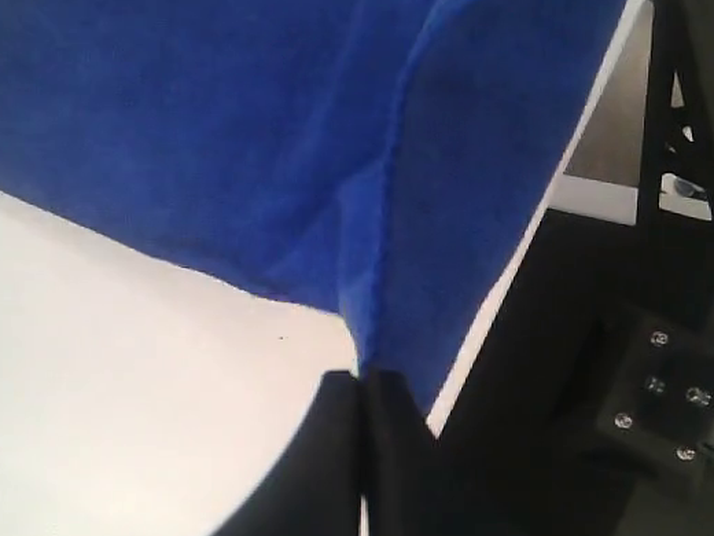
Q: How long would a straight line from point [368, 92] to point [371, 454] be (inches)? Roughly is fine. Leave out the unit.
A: 11
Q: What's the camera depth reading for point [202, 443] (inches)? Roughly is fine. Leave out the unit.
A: 15
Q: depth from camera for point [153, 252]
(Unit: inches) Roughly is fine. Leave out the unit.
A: 15
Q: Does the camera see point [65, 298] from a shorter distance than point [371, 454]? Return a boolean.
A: false
